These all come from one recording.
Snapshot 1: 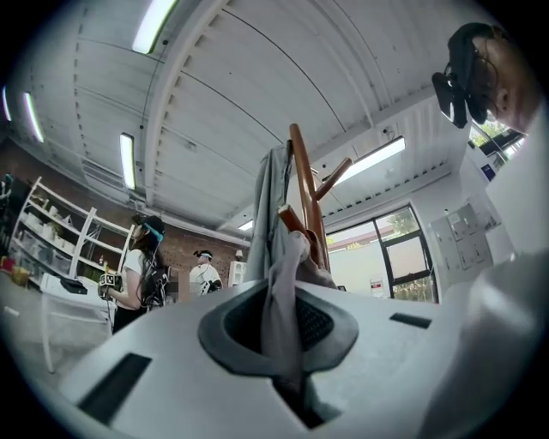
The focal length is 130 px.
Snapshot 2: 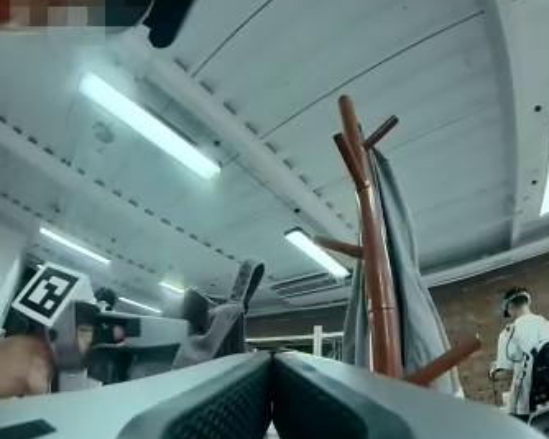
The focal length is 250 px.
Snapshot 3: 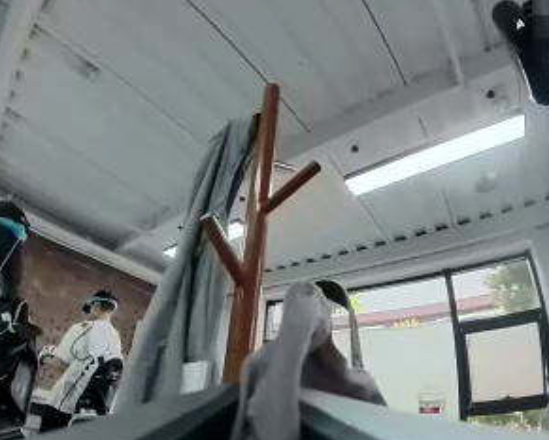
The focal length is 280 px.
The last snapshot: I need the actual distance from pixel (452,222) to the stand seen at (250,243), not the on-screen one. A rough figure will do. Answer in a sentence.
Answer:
A straight line from pixel (452,222) to the stand seen at (250,243) would be 318 centimetres long.
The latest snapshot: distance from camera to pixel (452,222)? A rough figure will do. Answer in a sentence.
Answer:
The image puts pixel (452,222) at a depth of 286 centimetres.
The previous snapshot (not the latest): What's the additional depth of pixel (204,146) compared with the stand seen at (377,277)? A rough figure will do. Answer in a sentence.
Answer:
Pixel (204,146) is more remote from the camera than the stand seen at (377,277) by 185 centimetres.
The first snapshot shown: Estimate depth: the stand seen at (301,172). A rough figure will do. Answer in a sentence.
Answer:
The distance between the lens and the stand seen at (301,172) is 26 centimetres.
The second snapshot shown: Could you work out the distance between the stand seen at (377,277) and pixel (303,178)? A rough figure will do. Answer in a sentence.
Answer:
As the crow flies, the stand seen at (377,277) to pixel (303,178) is 212 centimetres.
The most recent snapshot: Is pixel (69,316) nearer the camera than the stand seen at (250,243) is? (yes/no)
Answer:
no
